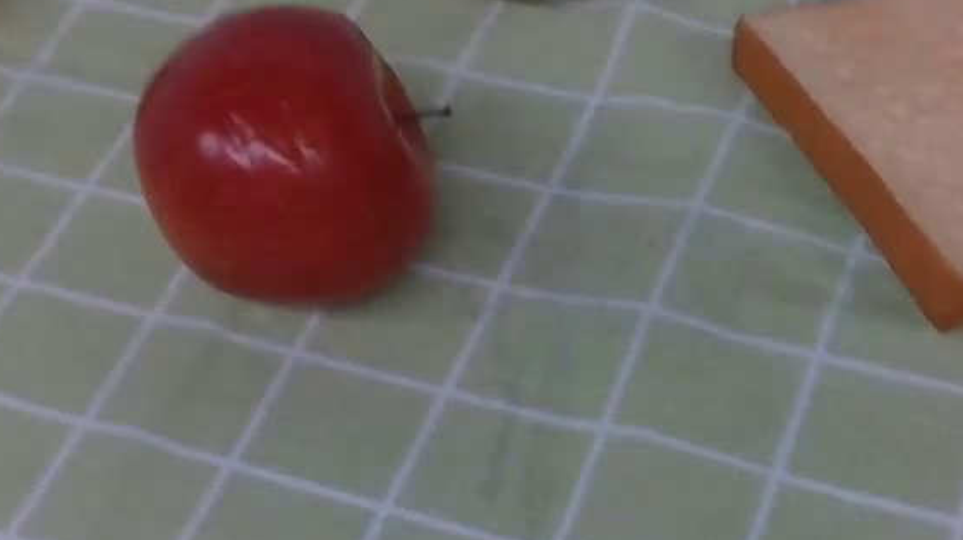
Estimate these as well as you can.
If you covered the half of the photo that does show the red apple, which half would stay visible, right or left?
right

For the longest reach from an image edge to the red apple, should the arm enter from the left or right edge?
right

